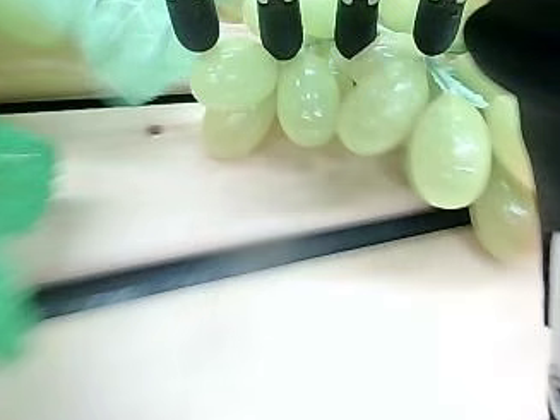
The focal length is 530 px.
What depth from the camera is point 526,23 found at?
0.175 feet

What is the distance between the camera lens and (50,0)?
0.522 ft

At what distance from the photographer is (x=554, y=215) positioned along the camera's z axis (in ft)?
0.210

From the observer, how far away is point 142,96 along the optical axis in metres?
0.173

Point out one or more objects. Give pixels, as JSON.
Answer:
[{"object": "green grapes", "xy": [363, 100]}]

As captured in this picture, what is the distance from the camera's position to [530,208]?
0.173 meters

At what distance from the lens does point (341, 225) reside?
185mm

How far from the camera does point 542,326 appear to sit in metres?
0.168
